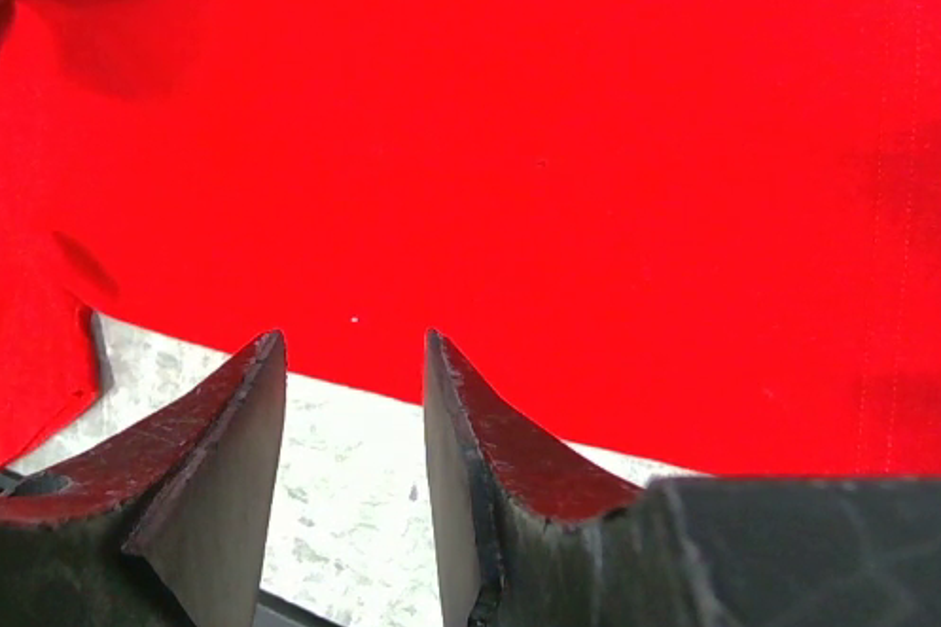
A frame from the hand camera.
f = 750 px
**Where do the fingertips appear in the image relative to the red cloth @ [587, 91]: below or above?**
Below.

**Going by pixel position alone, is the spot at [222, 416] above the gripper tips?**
No.

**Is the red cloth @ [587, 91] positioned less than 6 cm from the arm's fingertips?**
No.

